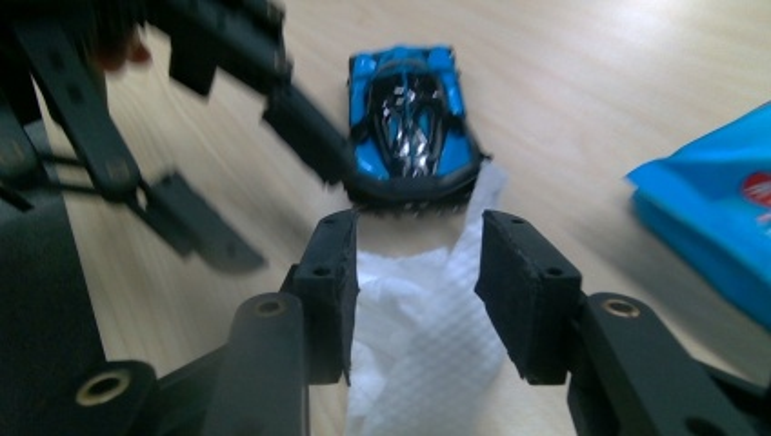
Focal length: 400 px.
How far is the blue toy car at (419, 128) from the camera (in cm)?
19.5
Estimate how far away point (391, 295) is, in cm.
16.4
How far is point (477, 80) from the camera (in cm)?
26.2
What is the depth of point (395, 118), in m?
0.193
